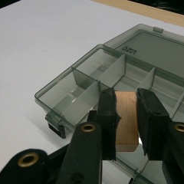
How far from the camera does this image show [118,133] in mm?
89

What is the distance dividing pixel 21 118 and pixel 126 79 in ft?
0.532

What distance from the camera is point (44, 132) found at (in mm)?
223

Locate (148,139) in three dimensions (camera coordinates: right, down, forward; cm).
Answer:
(2.6, 2.2, 7.3)

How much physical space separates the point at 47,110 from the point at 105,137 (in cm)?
13.6

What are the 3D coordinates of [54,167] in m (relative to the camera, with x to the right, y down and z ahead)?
(-0.014, 0.029, 0.067)

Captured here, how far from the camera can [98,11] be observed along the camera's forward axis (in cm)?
42.6

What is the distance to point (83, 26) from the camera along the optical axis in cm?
38.5

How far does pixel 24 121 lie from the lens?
0.781 feet

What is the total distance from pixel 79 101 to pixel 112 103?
0.394 feet

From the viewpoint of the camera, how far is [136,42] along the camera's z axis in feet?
1.017

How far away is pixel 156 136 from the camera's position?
7.1cm

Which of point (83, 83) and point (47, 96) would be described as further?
point (83, 83)

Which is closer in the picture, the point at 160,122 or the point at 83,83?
the point at 160,122

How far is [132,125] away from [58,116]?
11.4cm

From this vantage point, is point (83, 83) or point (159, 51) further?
point (159, 51)

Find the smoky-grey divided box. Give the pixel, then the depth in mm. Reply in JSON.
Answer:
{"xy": [102, 81], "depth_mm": 225}

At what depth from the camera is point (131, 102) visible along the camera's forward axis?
0.095 metres
